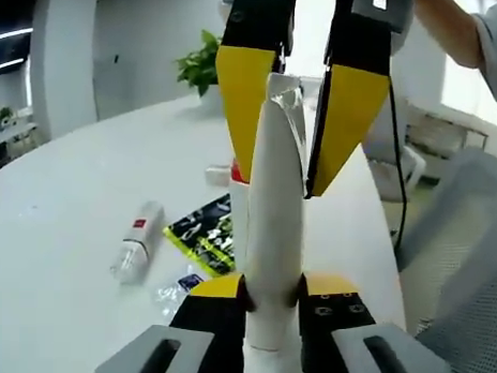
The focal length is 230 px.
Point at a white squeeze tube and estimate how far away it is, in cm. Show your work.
Position in the image: (276, 183)
Endpoints: (248, 211), (302, 213)
Size in pixels = sqrt((302 - 248)^2 + (213 - 211)^2) = 54 px
True size ≈ 2.0 cm
Depth = focal length * true size / size in pixels = 230 * 2.0 / 54 = 8.5 cm
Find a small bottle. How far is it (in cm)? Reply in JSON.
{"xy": [129, 269], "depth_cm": 18.6}
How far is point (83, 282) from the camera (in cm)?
17.2
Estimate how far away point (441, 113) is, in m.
1.757
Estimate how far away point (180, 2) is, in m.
1.850
